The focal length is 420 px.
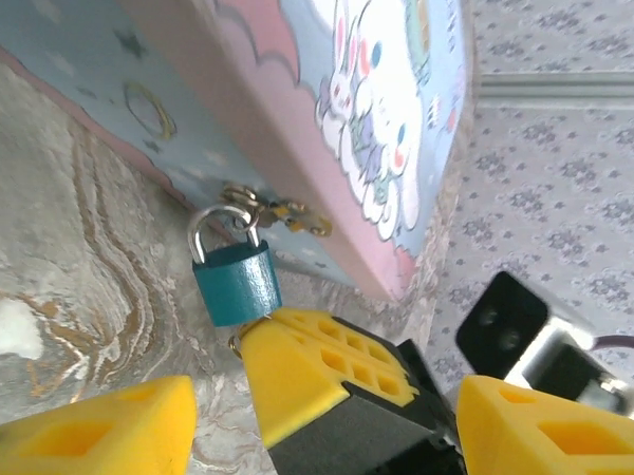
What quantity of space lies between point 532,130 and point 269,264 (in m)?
0.688

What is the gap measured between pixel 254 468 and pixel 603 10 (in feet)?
2.085

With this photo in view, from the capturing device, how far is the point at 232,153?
0.102 metres

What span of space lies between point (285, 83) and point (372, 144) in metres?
0.048

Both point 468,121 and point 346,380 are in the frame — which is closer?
point 346,380

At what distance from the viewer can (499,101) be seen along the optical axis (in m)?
0.710

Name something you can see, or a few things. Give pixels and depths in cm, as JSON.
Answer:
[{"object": "small teal padlock", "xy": [236, 280], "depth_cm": 13.1}, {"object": "light-blue cartoon tin", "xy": [294, 95], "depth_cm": 8.6}]

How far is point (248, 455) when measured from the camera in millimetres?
234

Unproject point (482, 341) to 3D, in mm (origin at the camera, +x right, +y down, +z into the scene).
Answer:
(70, 44, 173)

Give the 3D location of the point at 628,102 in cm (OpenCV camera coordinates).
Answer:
(47.4, -20.5, 62.4)

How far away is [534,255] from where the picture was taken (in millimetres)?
643

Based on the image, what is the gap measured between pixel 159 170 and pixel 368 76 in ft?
0.236

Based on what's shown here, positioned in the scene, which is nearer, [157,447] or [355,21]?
[157,447]

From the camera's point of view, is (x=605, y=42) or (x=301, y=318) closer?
(x=301, y=318)

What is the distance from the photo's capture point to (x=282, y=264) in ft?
0.637

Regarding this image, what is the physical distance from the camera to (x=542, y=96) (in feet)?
2.215

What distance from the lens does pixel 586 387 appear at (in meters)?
0.140

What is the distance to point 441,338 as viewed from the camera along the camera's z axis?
0.670 meters
